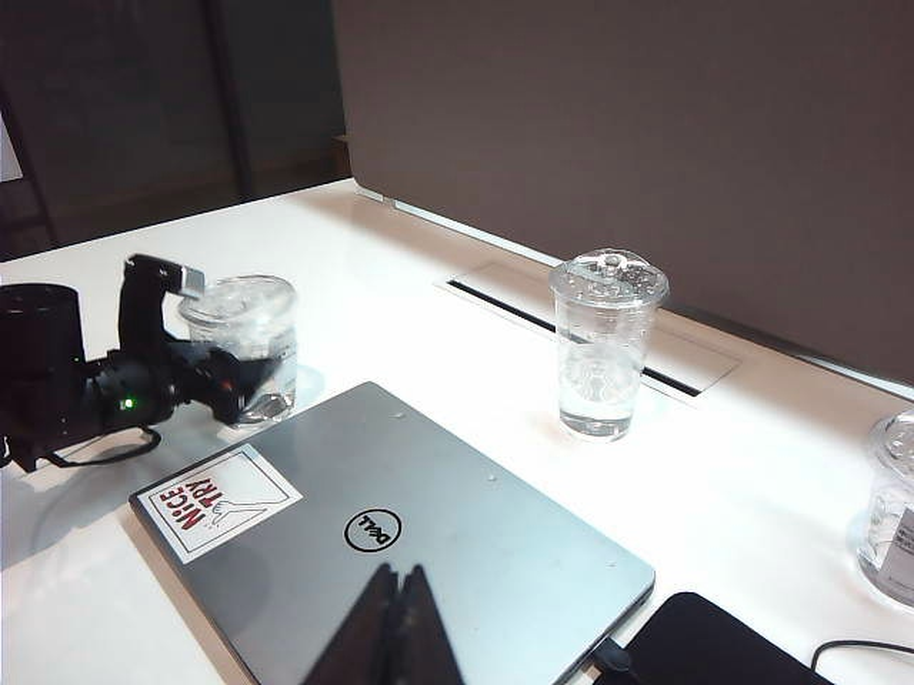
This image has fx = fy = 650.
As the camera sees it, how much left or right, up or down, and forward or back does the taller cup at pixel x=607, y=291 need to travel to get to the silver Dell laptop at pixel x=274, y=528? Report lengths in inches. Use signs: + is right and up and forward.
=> (-9.8, -6.8, -1.6)
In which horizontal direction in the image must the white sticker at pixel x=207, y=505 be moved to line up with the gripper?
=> right
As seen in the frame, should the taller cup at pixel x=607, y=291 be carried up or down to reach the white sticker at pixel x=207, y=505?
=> down
